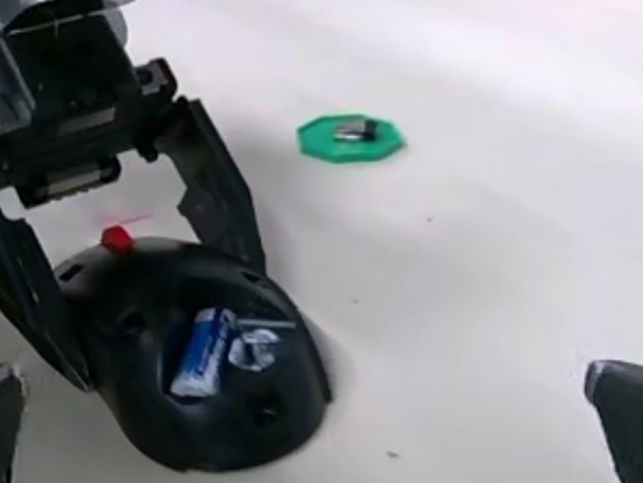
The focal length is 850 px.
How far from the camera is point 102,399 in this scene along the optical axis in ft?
0.790

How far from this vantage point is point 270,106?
45.1 centimetres

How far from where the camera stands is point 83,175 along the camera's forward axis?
279mm

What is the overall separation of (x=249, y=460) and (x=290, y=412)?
0.017 m

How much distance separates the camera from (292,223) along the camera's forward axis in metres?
0.337

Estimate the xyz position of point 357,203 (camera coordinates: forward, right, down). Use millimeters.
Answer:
(351, 13, -15)

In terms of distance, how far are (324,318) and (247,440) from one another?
2.86 inches

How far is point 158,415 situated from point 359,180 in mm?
183

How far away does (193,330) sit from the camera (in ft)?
0.754

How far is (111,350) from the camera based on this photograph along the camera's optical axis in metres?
0.229

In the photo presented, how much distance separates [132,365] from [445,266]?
130mm

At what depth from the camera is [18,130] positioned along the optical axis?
24.6 cm

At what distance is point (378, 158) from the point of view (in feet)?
1.277

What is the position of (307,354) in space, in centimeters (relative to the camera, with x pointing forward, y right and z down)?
(23.3, -0.4, 3.1)

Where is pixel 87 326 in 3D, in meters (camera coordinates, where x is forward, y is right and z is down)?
(0.237, -0.067, 0.024)

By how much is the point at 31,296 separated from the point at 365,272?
4.74 inches

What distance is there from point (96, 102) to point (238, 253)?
0.064 metres

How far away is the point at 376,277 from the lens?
30.2 centimetres
